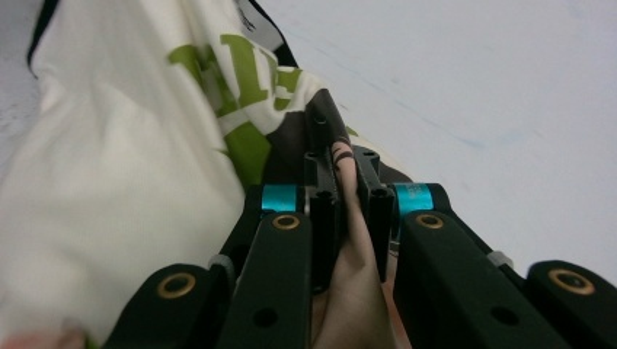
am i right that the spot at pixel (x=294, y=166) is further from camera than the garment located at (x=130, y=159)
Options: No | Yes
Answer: No
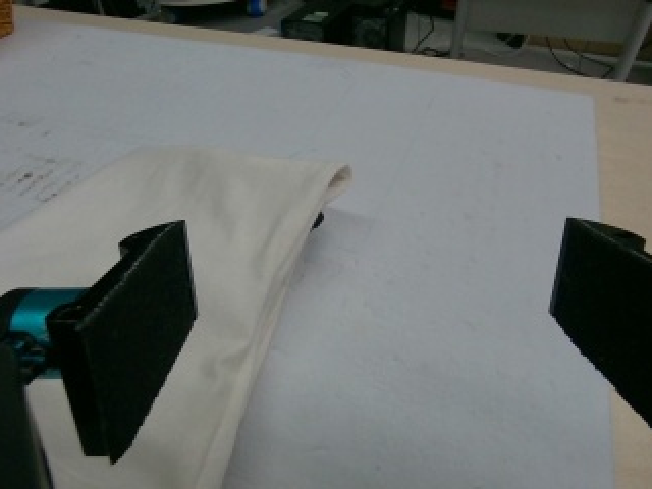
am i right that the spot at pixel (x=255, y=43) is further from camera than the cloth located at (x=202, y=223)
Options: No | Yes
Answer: Yes
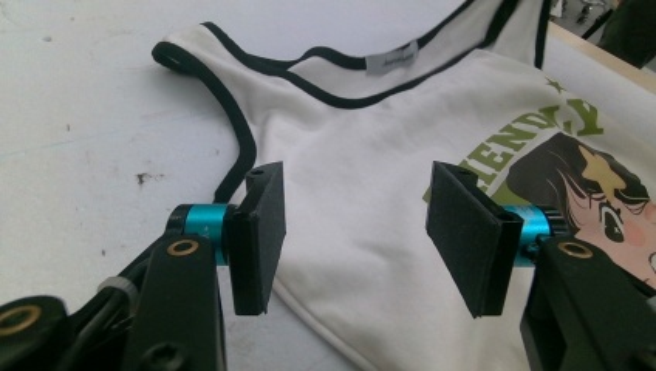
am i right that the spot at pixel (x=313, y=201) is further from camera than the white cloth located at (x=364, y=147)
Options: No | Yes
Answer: No
